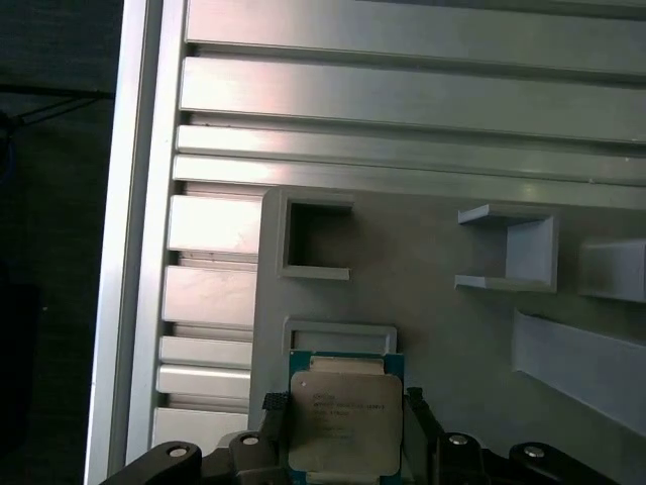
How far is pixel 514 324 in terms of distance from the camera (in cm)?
21.6

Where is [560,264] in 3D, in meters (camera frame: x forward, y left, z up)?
(0.218, -0.131, -0.010)

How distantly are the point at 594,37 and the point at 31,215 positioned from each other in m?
1.278

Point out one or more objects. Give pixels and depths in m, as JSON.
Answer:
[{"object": "grey fixture plate", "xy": [444, 345], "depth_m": 0.217}, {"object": "cpu", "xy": [342, 422], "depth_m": 0.148}]

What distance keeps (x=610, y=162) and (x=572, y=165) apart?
0.022 metres

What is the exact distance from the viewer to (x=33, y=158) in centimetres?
108.9

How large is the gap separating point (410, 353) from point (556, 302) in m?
0.085

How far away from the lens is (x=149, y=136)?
229mm

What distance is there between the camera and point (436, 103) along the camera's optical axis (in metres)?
0.227

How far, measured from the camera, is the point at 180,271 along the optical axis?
226 mm

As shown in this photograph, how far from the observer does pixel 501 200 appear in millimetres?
224

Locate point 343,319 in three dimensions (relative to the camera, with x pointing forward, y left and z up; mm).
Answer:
(216, -12, -39)

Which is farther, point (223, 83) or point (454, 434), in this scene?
point (223, 83)

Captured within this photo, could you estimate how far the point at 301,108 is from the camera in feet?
0.746

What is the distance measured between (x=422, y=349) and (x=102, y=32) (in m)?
1.301

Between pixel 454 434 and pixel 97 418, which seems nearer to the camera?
pixel 454 434

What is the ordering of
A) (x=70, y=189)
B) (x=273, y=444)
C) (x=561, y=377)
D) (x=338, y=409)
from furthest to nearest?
(x=70, y=189), (x=561, y=377), (x=338, y=409), (x=273, y=444)

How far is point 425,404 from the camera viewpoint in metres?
0.139
